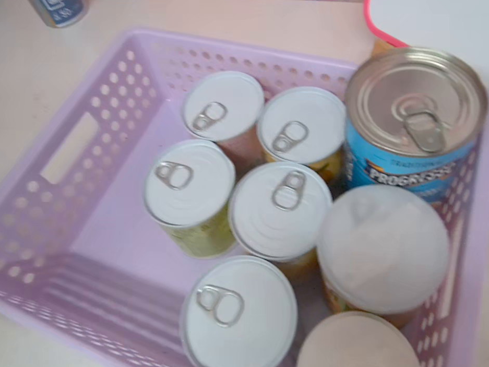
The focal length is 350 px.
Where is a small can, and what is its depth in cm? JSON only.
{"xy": [238, 308], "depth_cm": 23.0}
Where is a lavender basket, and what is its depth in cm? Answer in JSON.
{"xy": [64, 256], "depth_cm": 32.6}
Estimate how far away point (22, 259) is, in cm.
28.9
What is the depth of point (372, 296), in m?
0.196
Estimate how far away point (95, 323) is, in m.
0.298
